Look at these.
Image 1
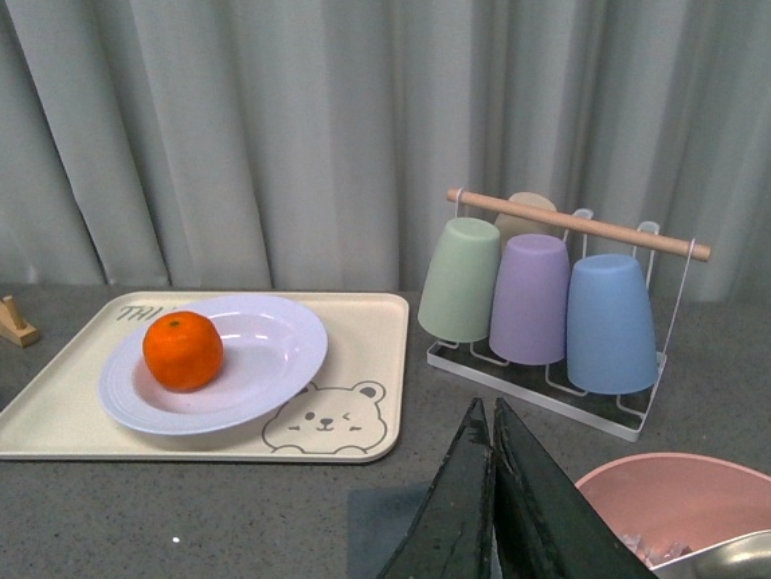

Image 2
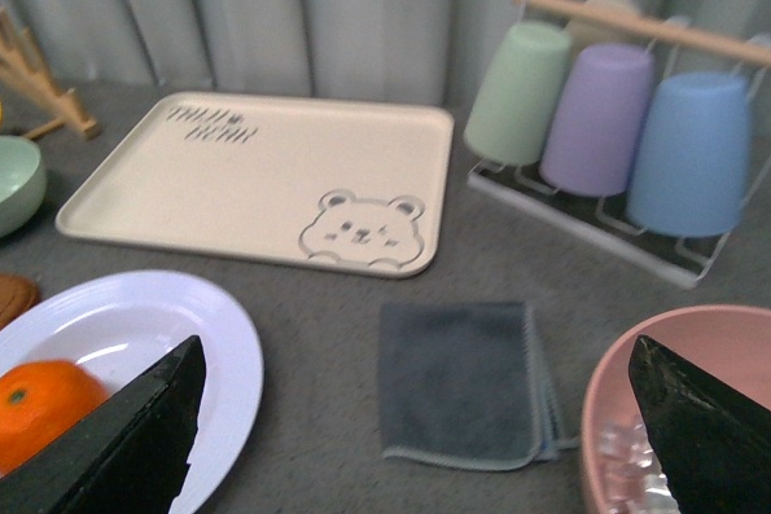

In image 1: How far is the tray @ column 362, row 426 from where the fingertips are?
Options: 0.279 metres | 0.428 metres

0.428 metres

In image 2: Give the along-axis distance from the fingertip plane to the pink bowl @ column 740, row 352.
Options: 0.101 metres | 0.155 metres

0.155 metres

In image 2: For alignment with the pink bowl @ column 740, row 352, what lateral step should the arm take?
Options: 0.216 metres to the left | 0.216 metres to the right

0.216 metres to the right

